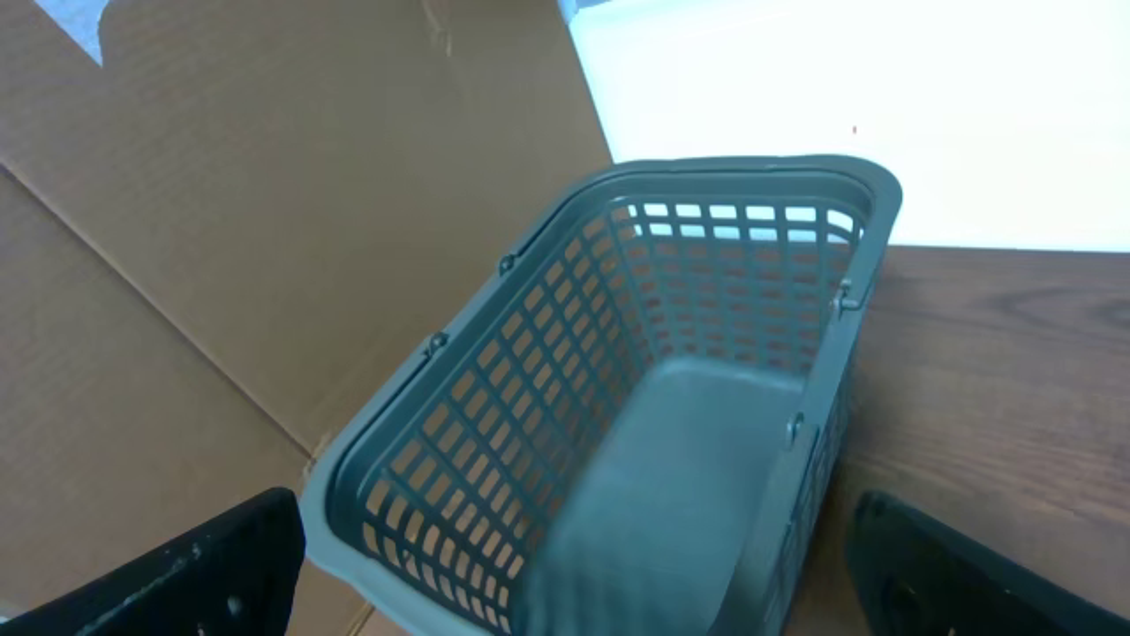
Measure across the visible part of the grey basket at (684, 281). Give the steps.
Real size ≈ 38.1 cm
Opposite edges: (600, 175), (602, 565)
Apparent size = √((602 - 600)² + (565 - 175)²) = 390 px
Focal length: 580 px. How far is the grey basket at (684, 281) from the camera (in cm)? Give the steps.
Distance = focal length × real size / apparent size = 580 × 38.1 / 390 = 56.7 cm
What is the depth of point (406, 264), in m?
0.596
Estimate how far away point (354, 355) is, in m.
0.557
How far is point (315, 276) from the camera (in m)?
0.516
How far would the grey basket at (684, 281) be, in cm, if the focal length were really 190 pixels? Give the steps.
Distance = focal length × real size / apparent size = 190 × 38.1 / 390 = 18.6 cm
